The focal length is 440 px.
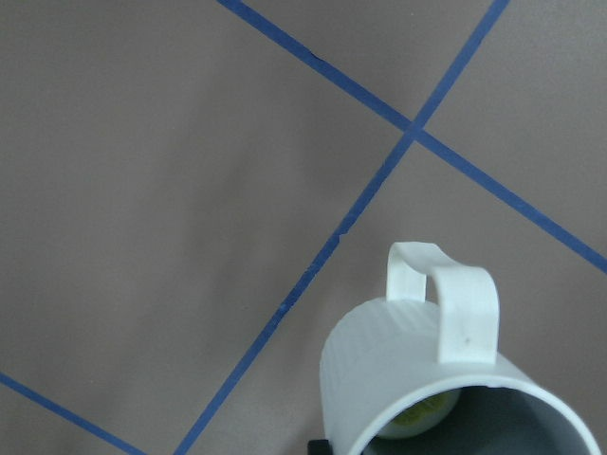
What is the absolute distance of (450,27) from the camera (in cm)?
32.8

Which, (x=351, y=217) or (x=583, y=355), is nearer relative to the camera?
(x=351, y=217)

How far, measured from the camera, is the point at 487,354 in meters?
0.131

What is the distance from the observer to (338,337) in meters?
0.187

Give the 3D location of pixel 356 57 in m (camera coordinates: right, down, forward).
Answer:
(0.040, -0.131, 0.335)

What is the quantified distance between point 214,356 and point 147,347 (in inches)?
2.42

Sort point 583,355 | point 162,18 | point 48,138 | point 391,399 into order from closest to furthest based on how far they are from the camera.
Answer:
1. point 391,399
2. point 162,18
3. point 48,138
4. point 583,355

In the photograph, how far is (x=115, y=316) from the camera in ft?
1.287

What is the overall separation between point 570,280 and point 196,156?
32.9cm

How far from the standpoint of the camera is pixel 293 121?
0.348 metres

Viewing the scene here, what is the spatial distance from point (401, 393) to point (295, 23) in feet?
0.953

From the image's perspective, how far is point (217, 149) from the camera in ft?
1.163

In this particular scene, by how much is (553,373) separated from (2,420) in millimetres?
518

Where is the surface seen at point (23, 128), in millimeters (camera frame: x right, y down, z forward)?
(-226, -82, 355)

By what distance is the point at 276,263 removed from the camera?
1.235 ft

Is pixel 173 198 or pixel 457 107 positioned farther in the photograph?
pixel 173 198

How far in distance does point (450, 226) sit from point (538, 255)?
0.079 metres

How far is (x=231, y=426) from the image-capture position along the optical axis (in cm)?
41.7

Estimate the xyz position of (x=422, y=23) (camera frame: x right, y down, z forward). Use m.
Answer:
(0.088, -0.154, 0.328)

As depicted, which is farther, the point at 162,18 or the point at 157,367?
the point at 157,367

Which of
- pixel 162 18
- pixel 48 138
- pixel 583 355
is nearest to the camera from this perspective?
pixel 162 18

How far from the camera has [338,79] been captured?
13.36 inches

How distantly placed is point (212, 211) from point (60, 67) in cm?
16.1
